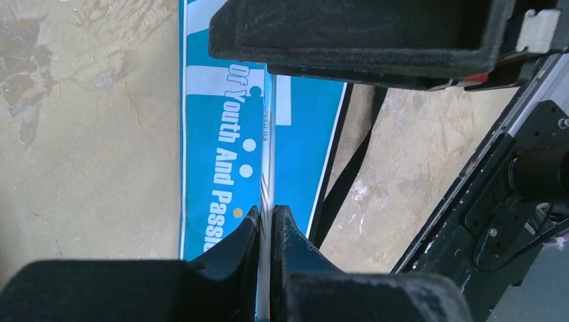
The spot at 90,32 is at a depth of 27.2 centimeters.
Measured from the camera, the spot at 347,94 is 29.4 centimeters away.
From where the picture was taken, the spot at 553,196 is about 29.7 centimeters away.
